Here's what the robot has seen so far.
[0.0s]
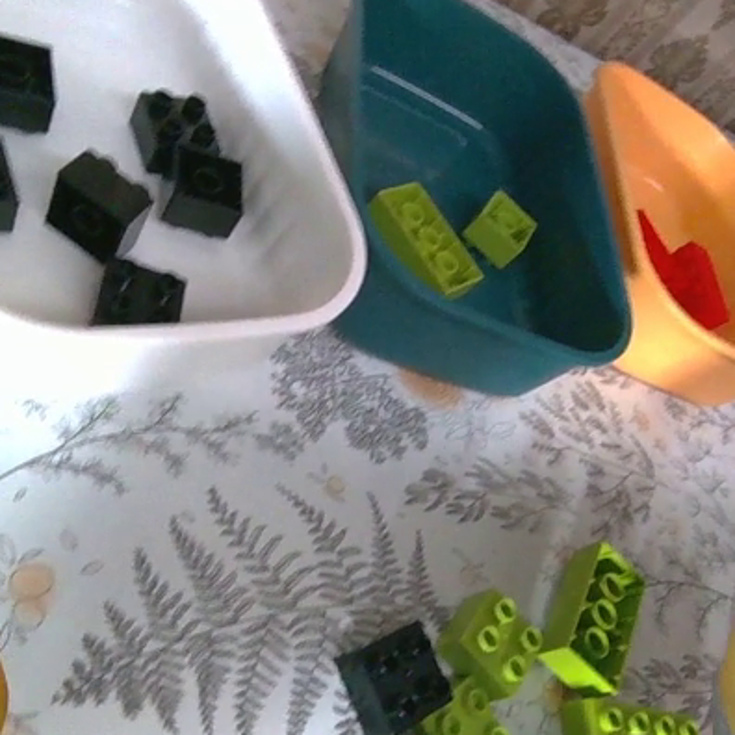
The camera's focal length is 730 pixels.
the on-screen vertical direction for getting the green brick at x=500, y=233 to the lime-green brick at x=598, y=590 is down
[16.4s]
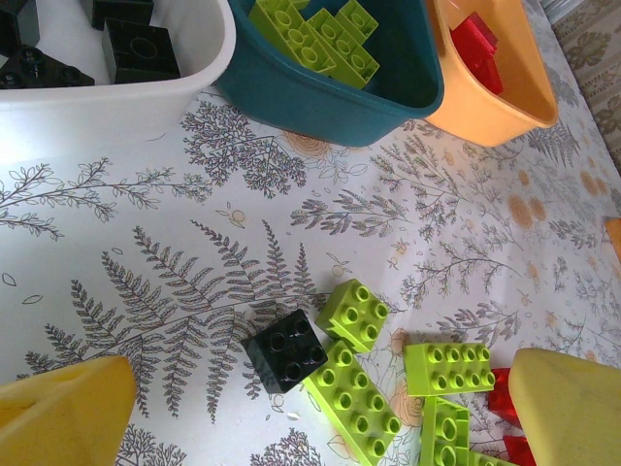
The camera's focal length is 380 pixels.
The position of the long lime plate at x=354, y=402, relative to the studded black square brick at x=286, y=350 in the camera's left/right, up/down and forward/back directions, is 3.6 centimeters to the right, 3.5 centimeters down and 2.0 centimeters forward.
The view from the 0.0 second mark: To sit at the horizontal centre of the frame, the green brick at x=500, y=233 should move left.
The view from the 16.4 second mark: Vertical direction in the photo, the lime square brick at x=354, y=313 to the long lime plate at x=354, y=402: down.
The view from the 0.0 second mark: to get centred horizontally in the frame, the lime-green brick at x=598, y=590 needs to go left.
